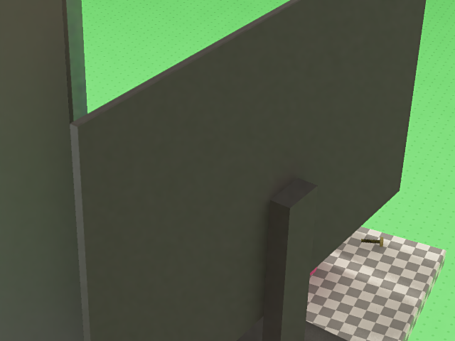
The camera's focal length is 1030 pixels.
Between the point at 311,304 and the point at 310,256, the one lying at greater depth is the point at 311,304.
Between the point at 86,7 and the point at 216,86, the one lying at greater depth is the point at 86,7.
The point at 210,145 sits 0.95 m from the camera.
